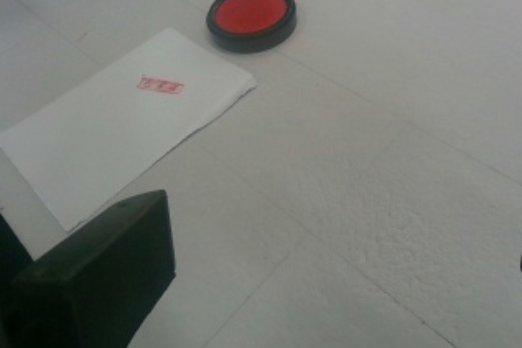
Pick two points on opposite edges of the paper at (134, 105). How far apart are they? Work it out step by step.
Real size ≈ 14.6 cm
Endpoints: (32, 185), (205, 50)
Size in the image = √((205 - 32)² + (185 - 50)²) = 219 px
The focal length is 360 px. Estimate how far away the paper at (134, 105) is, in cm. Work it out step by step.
Distance = focal length · real size / size in the image = 360 · 14.6 / 219 = 24.0 cm
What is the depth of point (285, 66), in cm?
25.4
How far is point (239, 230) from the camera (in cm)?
19.2
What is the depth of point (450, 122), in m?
0.22
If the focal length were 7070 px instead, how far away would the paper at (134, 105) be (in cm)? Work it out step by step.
Distance = focal length · real size / size in the image = 7070 · 14.6 / 219 = 471.3 cm
